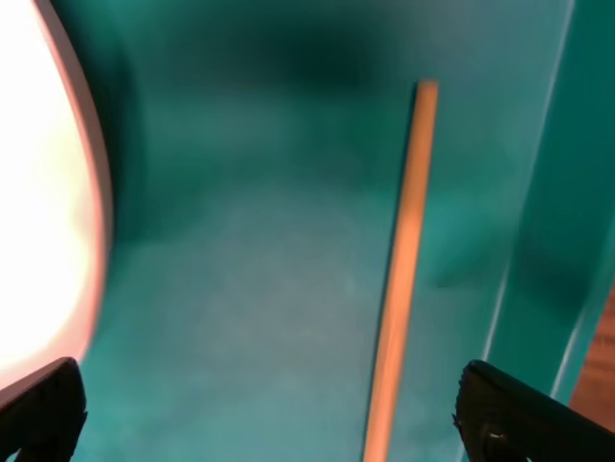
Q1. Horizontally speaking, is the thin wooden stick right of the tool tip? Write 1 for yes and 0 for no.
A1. 1

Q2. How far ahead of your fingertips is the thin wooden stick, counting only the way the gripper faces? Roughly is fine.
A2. 3 cm

